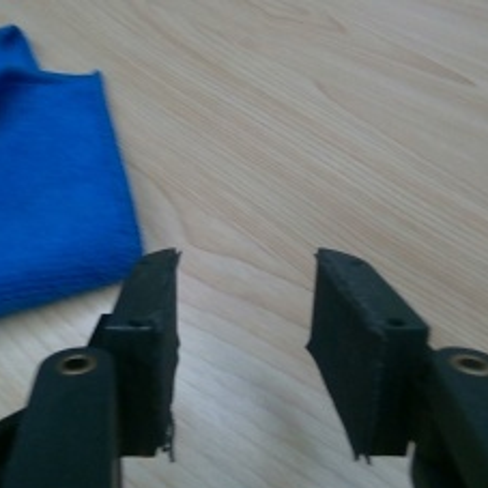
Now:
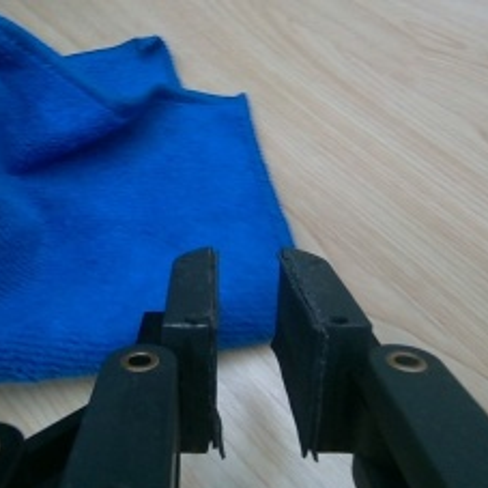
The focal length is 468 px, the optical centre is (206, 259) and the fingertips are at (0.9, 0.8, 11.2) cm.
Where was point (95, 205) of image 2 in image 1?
out of view
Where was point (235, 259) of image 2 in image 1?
[83, 219]
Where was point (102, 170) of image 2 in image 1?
out of view
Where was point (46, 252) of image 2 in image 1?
out of view
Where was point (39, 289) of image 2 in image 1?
out of view
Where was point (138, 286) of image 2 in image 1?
out of view
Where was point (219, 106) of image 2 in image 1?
[74, 84]
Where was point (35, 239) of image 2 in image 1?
out of view
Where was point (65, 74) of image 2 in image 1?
out of view
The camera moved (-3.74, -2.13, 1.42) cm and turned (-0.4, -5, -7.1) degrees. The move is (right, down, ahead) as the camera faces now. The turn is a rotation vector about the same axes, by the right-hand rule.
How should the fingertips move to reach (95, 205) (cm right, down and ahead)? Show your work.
Match in image 1: out of view, so can't triangulate
Depth by eye ≈ 16.9 cm
Right of the camera = (x − centre x) × depth / focal length = (95 − 206) × 16.9 / 468 = -4.0 cm
Down from the camera = (y − centre y) × depth / focal length = (205 − 259) × 16.9 / 468 = -1.9 cm
From the fingertips = (right, down, depth) − fingertips = (-4.0, -1.9, 16.9) − (0.9, 0.8, 11.2) = (-4.9, -2.7, 5.7) cm
If I closed now, would that point be between the fingertips? no
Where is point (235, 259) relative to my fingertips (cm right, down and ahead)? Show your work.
Match in image 1: (83, 219)
Lens distortion: small
With the camera's turn undone = (83, 219) rotated by (0.4, 5, 7.1) degrees = (132, 204)
Parallax in x = 132 − 235 = -103 px
Pixels from centre = 132 − 206 = -74 px
Depth = (focal length × move right − pixels from centre × move ahead) / parallax = (468 × (-3.74) − (-74) × 1.42) / (-103) = (-1750.32 − (-105.08)) / (-103) = -1645.24 / (-103) = 16.0 cm
Right of the camera = (x − centre x) × depth / focal length = (235 − 206) × 16.0 / 468 = 1.0 cm
Down from the camera = (y − centre y) × depth / focal length = (259 − 259) × 16.0 / 468 = 0.0 cm
From the fingertips = (right, down, depth) − fingertips = (1.0, 0.0, 16.0) − (0.9, 0.8, 11.2) = (0.1, -0.8, 4.8) cm
If I closed now, would that point be between the fingertips? no
